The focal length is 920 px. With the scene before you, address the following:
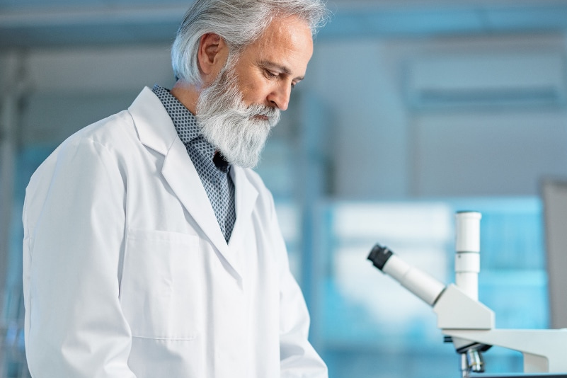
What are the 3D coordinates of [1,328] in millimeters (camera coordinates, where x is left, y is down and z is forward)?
(788, 391, 2553)

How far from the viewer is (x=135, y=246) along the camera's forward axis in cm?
140

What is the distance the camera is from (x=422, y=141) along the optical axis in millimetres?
5008

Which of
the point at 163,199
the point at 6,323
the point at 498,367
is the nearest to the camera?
the point at 163,199

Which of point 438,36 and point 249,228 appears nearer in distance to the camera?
point 249,228

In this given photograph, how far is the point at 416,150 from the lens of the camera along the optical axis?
5009mm

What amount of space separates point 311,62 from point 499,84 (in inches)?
39.7

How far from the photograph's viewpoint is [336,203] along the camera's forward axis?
4.66 meters

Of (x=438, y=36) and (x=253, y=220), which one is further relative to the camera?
(x=438, y=36)

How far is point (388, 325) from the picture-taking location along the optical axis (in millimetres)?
4581

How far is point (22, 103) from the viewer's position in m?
4.94

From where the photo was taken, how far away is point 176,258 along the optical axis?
1.42m

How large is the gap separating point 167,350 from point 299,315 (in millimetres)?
391

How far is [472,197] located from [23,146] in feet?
7.87

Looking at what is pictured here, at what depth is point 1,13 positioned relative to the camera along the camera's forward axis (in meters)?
4.90

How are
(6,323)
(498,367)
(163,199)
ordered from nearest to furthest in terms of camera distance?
(163,199) < (6,323) < (498,367)

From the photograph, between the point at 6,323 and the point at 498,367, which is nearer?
the point at 6,323

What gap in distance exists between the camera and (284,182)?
4.58m

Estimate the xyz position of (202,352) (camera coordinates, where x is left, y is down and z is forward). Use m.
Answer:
(0.13, 0.26, 1.43)

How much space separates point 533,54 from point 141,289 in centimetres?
385

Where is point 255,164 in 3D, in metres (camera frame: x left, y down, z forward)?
(0.05, -0.04, 1.68)

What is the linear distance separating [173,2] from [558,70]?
1981 mm

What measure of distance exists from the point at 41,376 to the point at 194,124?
0.51 meters
